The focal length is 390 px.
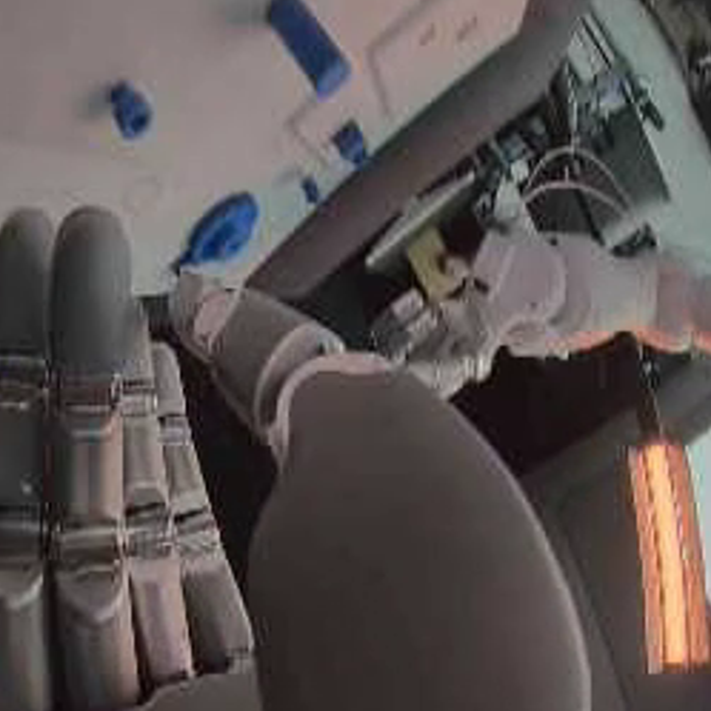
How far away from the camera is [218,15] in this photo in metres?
0.131

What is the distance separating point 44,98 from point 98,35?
0.084 feet

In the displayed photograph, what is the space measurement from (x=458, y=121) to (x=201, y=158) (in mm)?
409

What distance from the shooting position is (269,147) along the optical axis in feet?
0.819

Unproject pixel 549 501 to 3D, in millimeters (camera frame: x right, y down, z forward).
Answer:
(1583, 847, 2843)

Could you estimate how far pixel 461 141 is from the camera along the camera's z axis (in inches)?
23.59

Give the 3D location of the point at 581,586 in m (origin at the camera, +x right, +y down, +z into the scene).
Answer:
(1.475, 1.056, 2.068)

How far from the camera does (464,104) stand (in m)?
0.454

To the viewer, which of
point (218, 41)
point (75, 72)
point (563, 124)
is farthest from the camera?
point (563, 124)

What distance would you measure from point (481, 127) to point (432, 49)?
14.70 inches

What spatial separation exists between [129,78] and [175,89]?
0.087ft

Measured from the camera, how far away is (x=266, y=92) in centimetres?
19.8

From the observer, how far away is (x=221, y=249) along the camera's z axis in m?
0.284

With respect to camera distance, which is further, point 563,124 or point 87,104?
point 563,124

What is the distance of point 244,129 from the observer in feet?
0.697

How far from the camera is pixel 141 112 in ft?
0.397

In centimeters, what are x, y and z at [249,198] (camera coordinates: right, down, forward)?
(-7.5, -9.7, 27.7)

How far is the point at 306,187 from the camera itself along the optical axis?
31.7 centimetres

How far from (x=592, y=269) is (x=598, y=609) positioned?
2.213 metres

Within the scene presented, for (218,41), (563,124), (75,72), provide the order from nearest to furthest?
(75,72) < (218,41) < (563,124)

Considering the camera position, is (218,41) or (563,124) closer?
(218,41)

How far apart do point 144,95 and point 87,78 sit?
0.032 m
